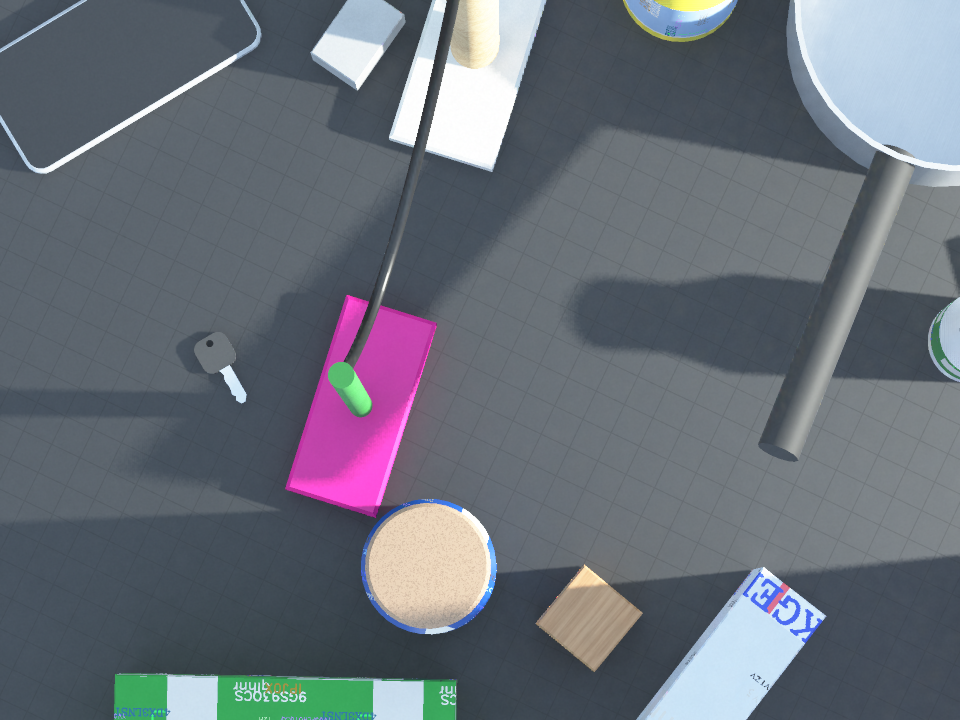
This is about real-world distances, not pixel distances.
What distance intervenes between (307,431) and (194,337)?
3.22 inches

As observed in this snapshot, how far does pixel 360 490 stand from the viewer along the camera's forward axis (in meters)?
2.09

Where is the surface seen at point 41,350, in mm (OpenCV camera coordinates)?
(-236, -5, 2115)

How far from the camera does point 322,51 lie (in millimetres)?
2096

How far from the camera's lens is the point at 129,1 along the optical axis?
2119 millimetres

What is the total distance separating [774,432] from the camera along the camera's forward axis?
1.99 meters

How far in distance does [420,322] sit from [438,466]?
0.08m

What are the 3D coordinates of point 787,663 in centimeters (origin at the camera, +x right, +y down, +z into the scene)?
(15.8, 15.6, 201.4)

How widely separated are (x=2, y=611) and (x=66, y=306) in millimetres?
167

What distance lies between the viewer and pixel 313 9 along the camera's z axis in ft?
6.98

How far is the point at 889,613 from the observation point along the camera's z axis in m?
2.10

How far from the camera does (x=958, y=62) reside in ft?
6.95

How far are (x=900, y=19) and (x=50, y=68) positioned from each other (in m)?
0.46

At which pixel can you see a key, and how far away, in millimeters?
(220,361), 2110 millimeters

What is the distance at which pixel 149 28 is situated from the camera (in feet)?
6.95
